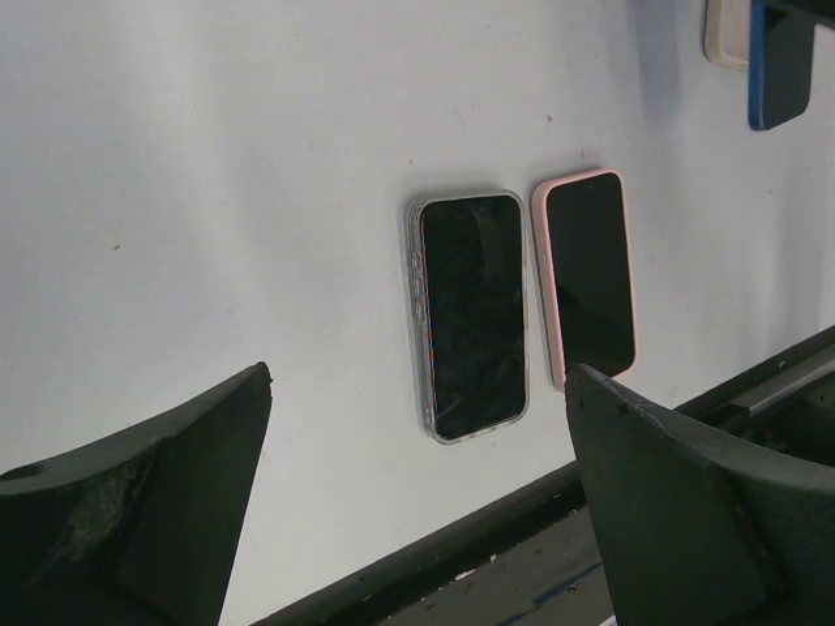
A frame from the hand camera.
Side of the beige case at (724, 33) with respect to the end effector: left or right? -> Right
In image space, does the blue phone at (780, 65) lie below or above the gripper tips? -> Above
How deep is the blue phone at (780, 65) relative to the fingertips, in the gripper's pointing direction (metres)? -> 0.217 metres
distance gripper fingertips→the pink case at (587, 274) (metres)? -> 0.233 metres
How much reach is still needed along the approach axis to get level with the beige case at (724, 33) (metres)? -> 0.330 metres
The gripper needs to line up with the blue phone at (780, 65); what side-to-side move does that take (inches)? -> Right by 8.3 inches
